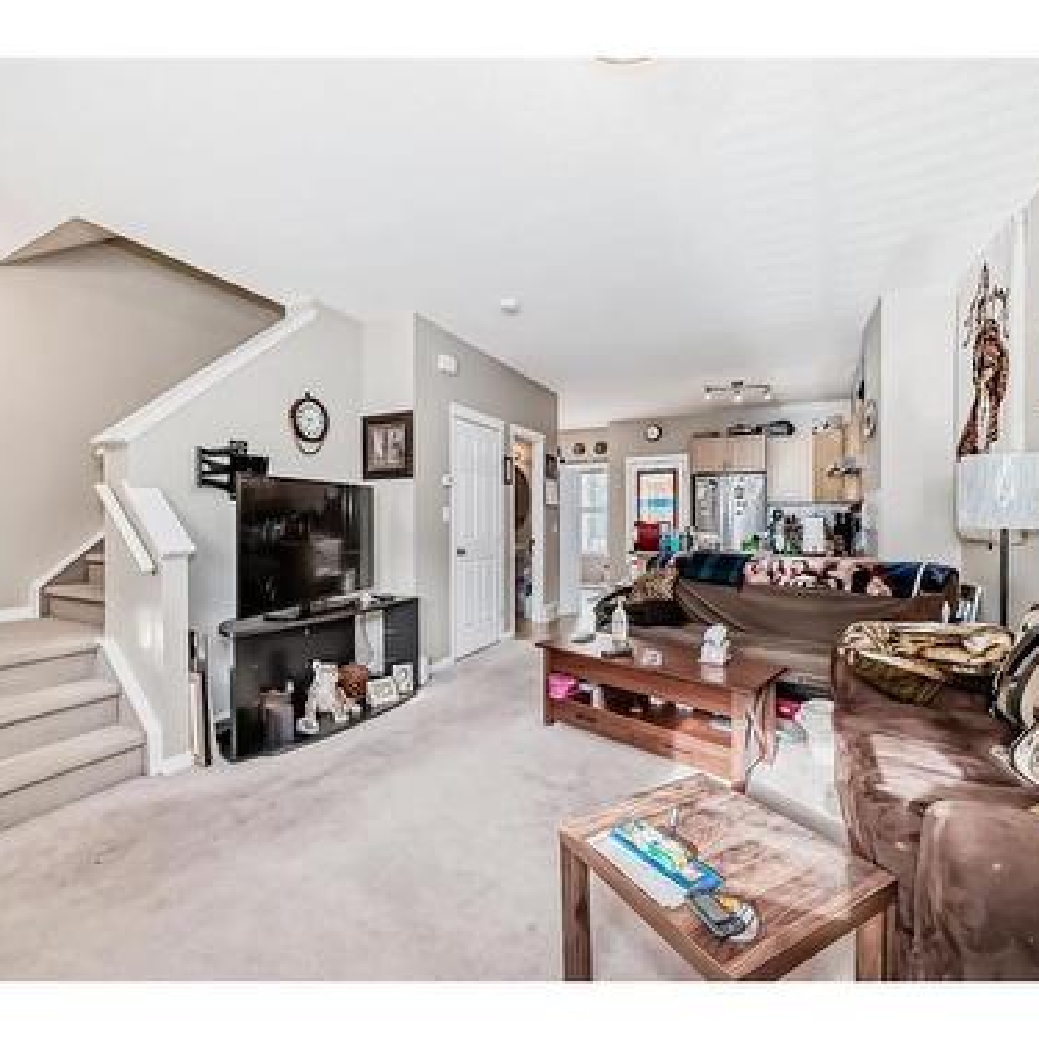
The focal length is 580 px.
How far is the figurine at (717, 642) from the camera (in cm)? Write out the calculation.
Opposite edges: (715, 623), (715, 666)
Real size ≈ 19.2 cm
Size in pixels = 666 - 623 = 43 px
Distance = focal length × real size / size in pixels = 580 × 19.2 / 43 = 259.0 cm
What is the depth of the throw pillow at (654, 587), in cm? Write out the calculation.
Opposite edges: (629, 586), (676, 581)
Real size ≈ 32.9 cm
Size in pixels = √((676 - 629)² + (586 - 581)²) = 47 px
Distance = focal length × real size / size in pixels = 580 × 32.9 / 47 = 406.0 cm
